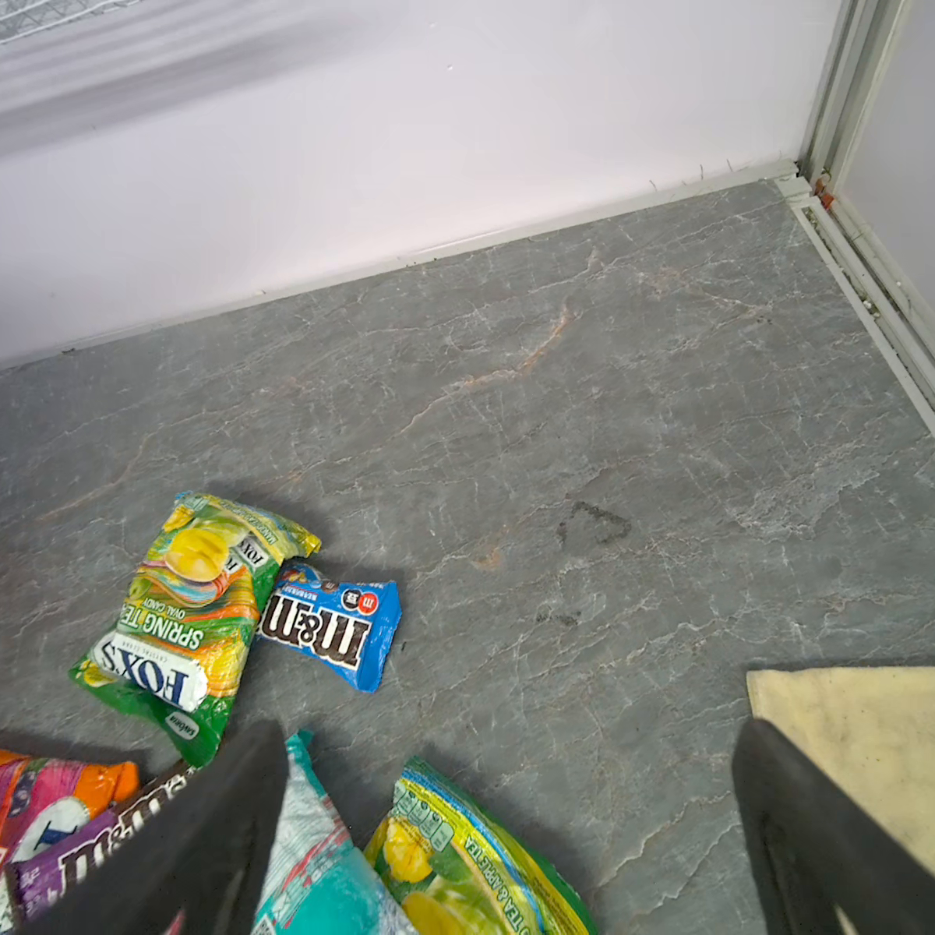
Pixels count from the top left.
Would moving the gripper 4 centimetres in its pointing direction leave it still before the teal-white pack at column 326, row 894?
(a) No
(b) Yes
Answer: b
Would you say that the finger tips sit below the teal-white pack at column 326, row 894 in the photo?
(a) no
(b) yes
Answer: a
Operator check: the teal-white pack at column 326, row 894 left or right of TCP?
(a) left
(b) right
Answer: a
